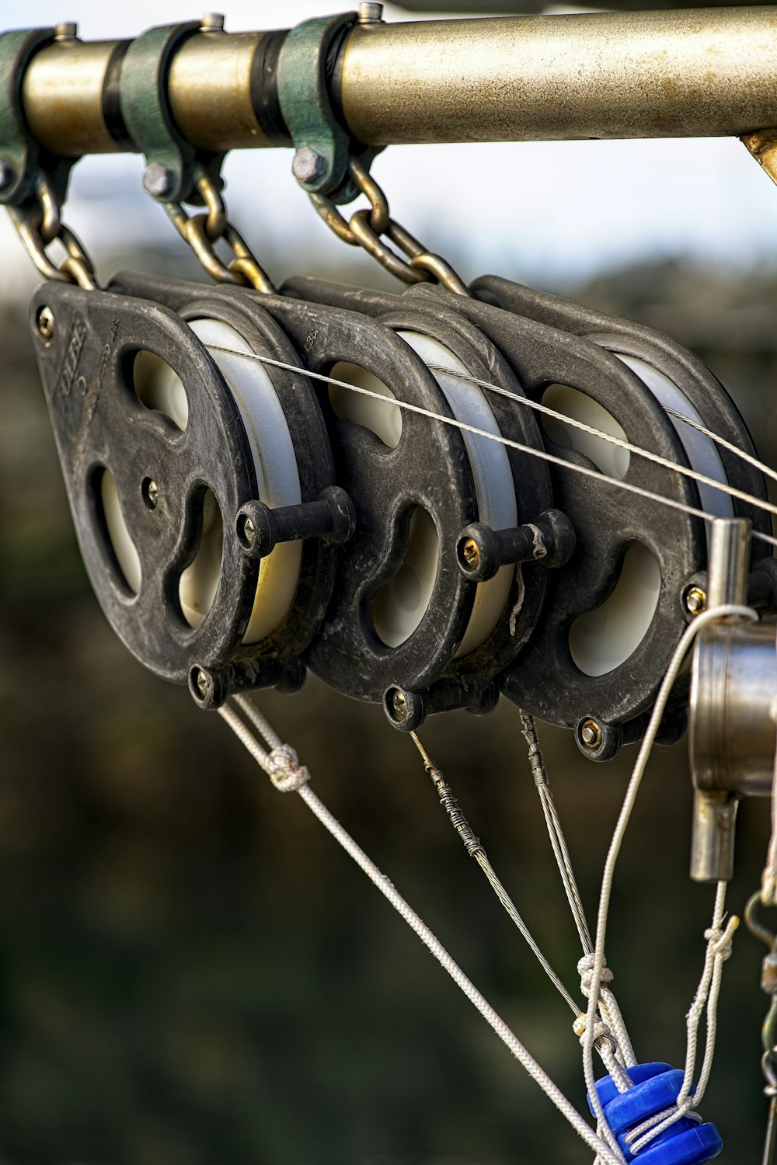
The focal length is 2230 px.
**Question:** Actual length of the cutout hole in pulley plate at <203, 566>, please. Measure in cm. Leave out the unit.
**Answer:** 5

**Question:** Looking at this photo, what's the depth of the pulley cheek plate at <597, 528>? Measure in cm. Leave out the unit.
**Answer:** 69

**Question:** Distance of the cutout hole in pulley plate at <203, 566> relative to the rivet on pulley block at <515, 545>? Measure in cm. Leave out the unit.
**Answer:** 13

